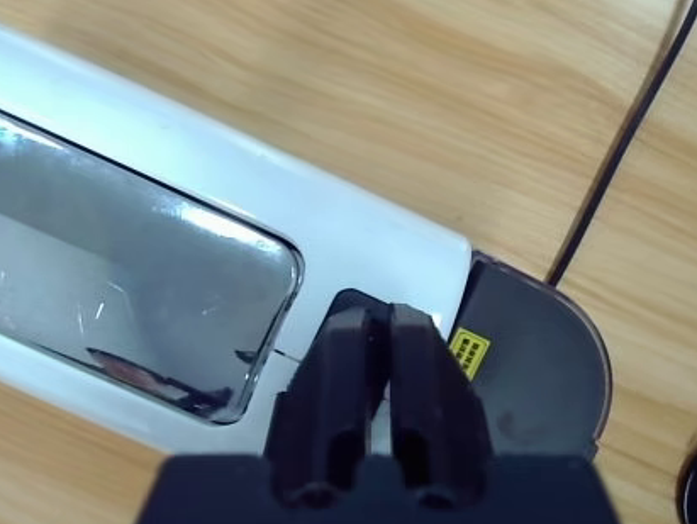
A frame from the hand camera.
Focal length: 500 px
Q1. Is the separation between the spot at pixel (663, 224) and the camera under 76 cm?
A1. Yes.

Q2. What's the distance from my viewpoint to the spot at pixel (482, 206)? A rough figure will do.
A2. 34 cm.

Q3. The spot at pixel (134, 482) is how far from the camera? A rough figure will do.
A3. 34 cm.

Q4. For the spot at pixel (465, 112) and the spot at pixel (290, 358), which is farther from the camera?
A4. The spot at pixel (465, 112).

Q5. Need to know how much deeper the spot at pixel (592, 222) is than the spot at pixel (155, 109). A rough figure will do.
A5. 19 cm.

